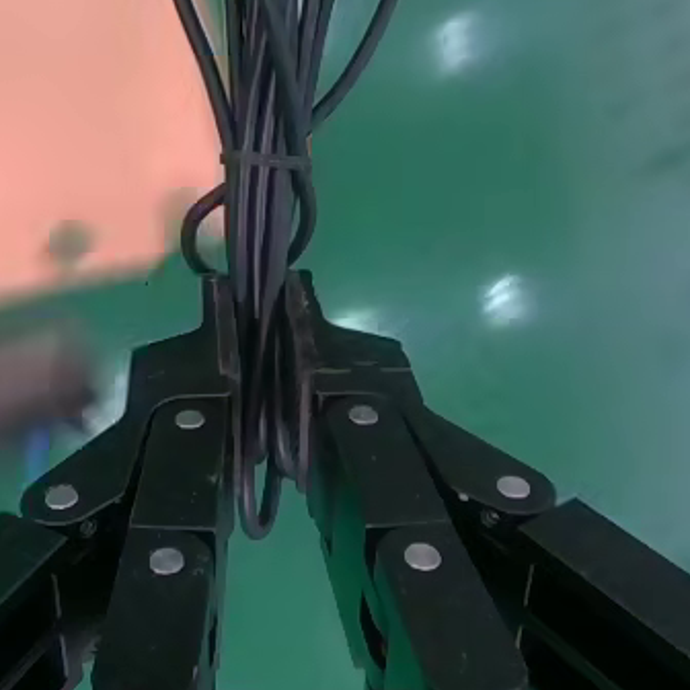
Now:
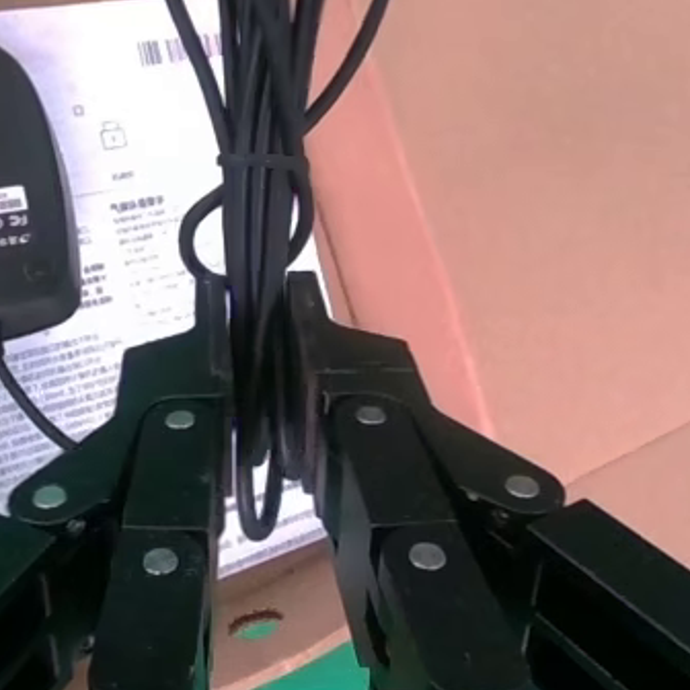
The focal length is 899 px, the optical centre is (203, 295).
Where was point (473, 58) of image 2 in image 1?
out of view
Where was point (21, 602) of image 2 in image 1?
on the gripper
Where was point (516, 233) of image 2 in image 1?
out of view
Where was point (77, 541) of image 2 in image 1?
on the gripper
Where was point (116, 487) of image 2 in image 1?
on the gripper
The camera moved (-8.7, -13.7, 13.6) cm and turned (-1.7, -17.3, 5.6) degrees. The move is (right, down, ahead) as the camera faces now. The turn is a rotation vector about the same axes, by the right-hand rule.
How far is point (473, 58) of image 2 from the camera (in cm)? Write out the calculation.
Match in image 1: out of view, so can't triangulate
Depth ≈ 31.9 cm
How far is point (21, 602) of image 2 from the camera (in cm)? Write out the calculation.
Match in image 1: it moves with the camera, so can't triangulate
Depth ≈ 9.0 cm
